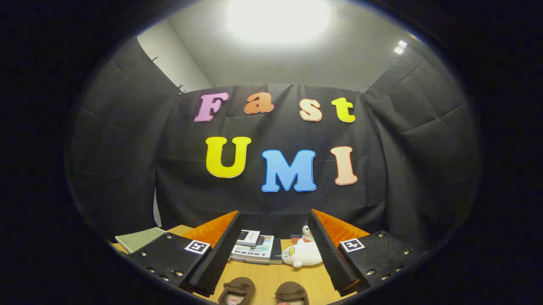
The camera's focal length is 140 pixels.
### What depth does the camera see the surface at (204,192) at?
86.1cm

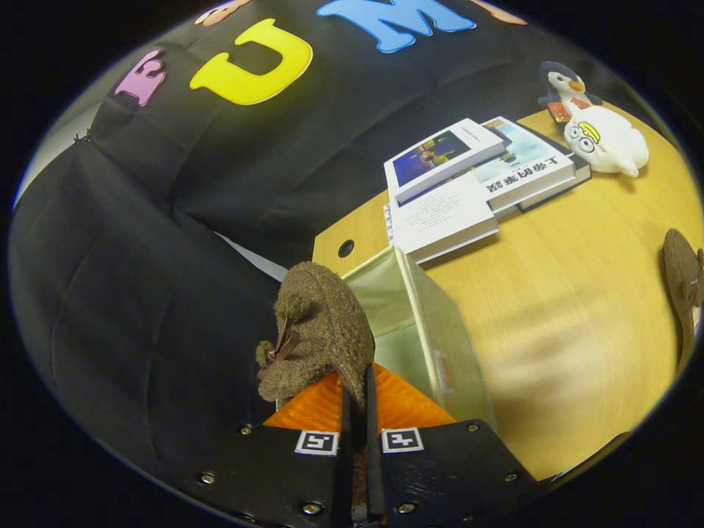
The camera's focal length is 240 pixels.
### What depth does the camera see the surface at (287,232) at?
88.4cm

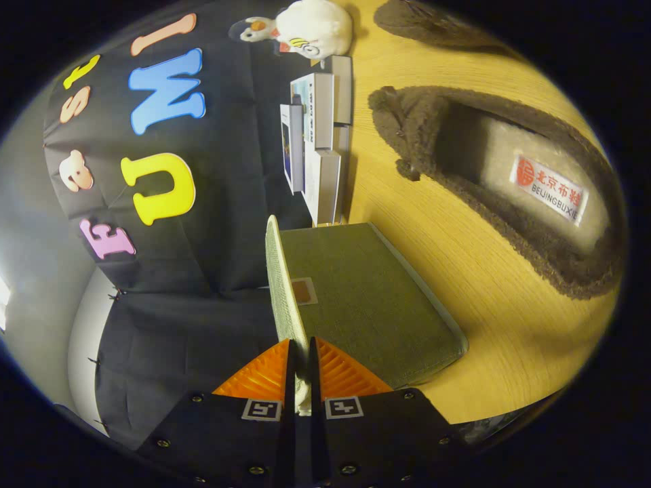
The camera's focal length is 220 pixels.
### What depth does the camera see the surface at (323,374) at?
9.3cm

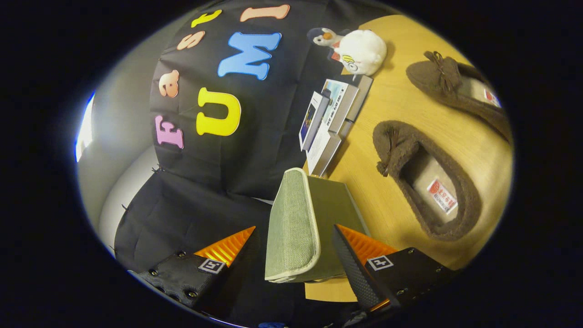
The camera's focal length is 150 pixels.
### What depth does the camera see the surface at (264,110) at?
75.7cm

